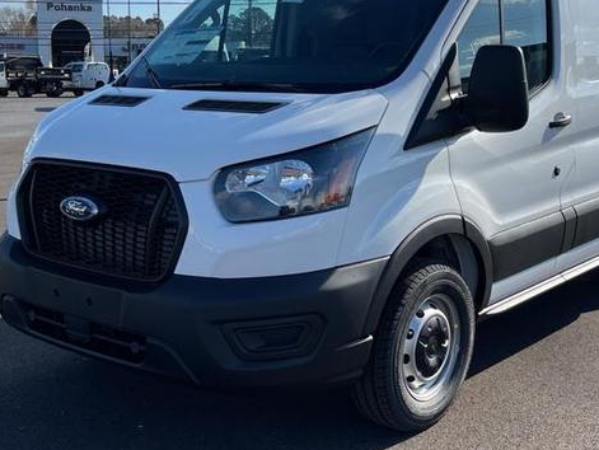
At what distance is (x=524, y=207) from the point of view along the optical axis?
425cm

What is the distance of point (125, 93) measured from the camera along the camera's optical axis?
4128 millimetres

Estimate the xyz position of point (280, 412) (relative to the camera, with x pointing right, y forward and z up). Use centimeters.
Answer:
(-9, 414, -90)

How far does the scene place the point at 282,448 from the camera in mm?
3770

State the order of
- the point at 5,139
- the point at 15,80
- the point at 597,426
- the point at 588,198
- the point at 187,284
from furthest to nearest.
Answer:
the point at 15,80 → the point at 5,139 → the point at 588,198 → the point at 597,426 → the point at 187,284

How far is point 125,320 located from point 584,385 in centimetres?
245

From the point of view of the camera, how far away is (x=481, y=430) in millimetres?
3909

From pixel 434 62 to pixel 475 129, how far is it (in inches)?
14.0

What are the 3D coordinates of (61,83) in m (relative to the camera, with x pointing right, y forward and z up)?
(-11.83, 42.67, 7.10)

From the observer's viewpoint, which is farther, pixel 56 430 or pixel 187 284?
pixel 56 430

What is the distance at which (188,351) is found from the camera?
3.23 metres

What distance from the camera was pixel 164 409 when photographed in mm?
4186

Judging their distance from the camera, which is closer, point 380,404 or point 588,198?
point 380,404

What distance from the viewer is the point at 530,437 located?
382cm

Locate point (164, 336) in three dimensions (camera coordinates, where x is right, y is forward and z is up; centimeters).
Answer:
(-51, 326, -42)

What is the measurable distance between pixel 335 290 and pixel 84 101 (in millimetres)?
1685

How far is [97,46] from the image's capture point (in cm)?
6314

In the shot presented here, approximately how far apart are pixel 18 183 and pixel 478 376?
99.3 inches

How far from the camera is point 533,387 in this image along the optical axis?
439 centimetres

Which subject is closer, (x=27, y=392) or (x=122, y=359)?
(x=122, y=359)

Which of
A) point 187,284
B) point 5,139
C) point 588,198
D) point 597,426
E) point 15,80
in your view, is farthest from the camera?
point 15,80

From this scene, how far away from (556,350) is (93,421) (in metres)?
2.62

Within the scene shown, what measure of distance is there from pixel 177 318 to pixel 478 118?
1.52 m
